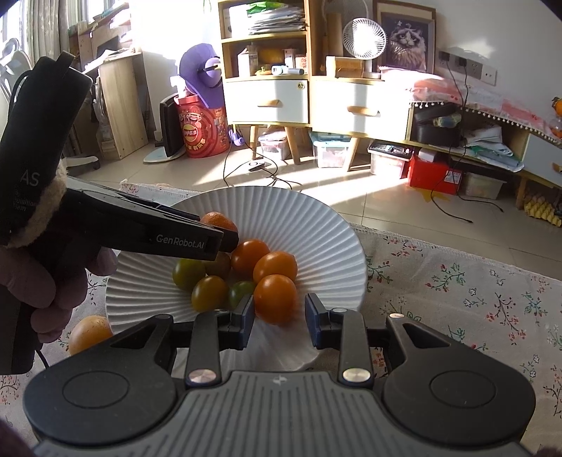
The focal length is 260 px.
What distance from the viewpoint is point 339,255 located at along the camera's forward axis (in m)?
0.202

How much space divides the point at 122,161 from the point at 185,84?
2.436 feet

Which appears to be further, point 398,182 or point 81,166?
point 81,166

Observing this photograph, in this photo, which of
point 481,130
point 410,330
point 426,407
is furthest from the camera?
point 481,130

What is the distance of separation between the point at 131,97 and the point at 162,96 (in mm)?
250

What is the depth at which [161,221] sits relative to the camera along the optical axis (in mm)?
114

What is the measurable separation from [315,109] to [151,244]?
0.977 meters

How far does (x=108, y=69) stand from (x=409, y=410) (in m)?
1.876

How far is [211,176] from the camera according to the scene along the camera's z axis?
111.1 centimetres

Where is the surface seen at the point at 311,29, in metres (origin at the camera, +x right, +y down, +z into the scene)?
(0.119, -0.763, 0.724)

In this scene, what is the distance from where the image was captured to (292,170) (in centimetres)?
110.6

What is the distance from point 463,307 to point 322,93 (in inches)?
36.06

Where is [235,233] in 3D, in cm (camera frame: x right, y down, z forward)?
(-3.6, -0.5, 21.8)

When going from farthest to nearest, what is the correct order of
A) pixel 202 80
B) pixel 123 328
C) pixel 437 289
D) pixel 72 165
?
pixel 72 165
pixel 202 80
pixel 437 289
pixel 123 328

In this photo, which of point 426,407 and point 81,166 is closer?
point 426,407

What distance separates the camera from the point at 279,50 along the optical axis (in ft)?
3.047

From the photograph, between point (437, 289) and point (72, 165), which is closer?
point (437, 289)

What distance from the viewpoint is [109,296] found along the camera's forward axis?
16.9cm

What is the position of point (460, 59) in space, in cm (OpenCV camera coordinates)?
(78.8, -77.8, 71.7)

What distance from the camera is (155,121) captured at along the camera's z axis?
153.2cm

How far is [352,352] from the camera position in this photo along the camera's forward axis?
0.220ft

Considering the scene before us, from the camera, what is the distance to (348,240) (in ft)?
0.678

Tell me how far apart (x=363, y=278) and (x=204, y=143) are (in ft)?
4.148
